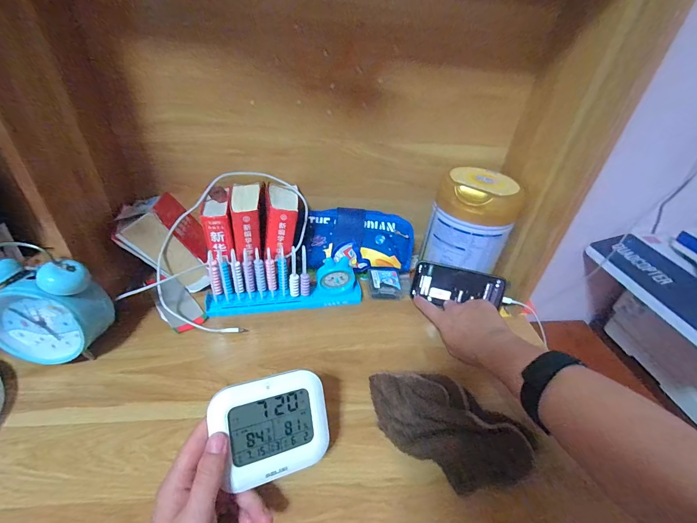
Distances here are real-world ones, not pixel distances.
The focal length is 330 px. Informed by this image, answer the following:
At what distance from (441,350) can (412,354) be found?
44 millimetres

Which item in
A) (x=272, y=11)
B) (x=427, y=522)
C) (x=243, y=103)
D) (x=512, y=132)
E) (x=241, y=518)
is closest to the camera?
(x=241, y=518)

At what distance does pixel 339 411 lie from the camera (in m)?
0.40

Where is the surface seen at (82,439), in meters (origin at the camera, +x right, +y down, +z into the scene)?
(-0.284, 0.190, 0.349)

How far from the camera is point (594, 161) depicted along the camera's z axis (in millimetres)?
403

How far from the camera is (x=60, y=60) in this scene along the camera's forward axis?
0.38m

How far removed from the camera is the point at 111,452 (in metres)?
0.34

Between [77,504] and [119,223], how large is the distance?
337 mm

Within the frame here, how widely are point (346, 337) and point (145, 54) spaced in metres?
0.48

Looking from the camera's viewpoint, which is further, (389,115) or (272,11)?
(389,115)

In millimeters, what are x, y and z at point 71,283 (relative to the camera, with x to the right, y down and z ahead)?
(-319, 26, 376)

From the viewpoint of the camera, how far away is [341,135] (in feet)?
1.73

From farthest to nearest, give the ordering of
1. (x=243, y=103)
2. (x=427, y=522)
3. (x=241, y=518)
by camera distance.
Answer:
(x=243, y=103) → (x=427, y=522) → (x=241, y=518)

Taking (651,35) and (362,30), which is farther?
(362,30)

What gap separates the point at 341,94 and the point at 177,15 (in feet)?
0.76

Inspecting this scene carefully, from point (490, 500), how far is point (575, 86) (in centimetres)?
50.8

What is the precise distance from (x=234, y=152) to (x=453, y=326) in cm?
43.4

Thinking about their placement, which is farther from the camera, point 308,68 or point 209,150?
point 209,150

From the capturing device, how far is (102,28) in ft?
1.35

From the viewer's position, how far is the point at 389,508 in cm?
32.5

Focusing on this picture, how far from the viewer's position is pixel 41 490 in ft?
1.03

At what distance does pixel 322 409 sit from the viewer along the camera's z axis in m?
0.33

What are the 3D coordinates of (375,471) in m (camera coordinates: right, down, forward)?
(0.029, 0.224, 0.349)
